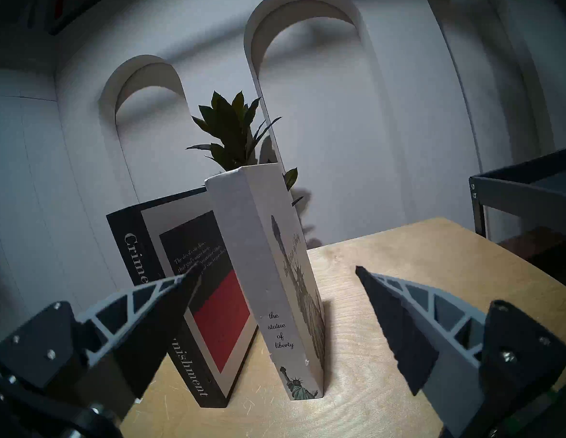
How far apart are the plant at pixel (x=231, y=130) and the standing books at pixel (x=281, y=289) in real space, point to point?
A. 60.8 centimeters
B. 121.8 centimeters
B.

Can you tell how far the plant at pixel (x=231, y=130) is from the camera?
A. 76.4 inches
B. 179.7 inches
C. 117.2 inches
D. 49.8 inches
D.

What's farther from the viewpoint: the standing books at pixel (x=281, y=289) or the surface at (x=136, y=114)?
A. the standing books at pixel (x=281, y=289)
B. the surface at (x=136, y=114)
B.

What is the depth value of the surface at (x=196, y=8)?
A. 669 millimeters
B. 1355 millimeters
B.

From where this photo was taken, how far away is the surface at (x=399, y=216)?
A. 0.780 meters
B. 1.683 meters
B.

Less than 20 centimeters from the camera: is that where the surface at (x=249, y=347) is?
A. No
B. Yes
A.

